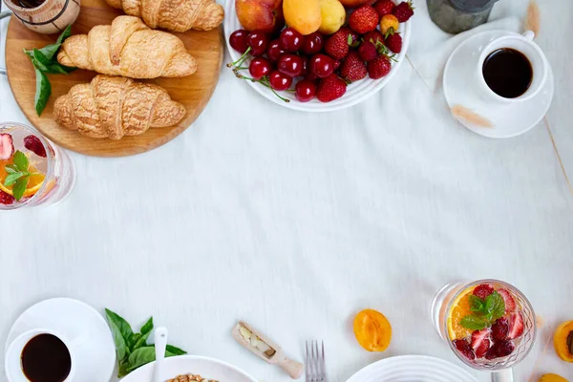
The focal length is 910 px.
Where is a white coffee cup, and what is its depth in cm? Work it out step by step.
Position in the image: (527, 53)
Endpoints: (479, 88), (541, 49)
Span in the image = sqrt((541 - 479)^2 + (88 - 49)^2) = 73 px
Actual span: about 7.5 cm
Distance = focal length * actual span / span in the image = 910 * 7.5 / 73 = 93.5 cm
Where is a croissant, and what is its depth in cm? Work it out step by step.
Position in the image: (128, 51)
Endpoints: (62, 45), (194, 58)
Span in the image = sqrt((194 - 62)^2 + (58 - 45)^2) = 133 px
Actual span: about 13.5 cm
Distance = focal length * actual span / span in the image = 910 * 13.5 / 133 = 92.4 cm
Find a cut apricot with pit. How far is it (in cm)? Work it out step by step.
Position in the image: (372, 330)
Endpoints: (362, 310), (383, 350)
Span in the image = sqrt((383 - 362)^2 + (350 - 310)^2) = 45 px
Actual span: about 4.8 cm
Distance = focal length * actual span / span in the image = 910 * 4.8 / 45 = 97.1 cm
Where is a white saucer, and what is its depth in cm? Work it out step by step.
Position in the image: (487, 109)
Endpoints: (450, 57), (531, 128)
Span in the image = sqrt((531 - 450)^2 + (128 - 57)^2) = 108 px
Actual span: about 11.4 cm
Distance = focal length * actual span / span in the image = 910 * 11.4 / 108 = 96.1 cm
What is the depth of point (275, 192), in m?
0.99
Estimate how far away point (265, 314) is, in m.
0.97
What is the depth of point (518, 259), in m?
0.99
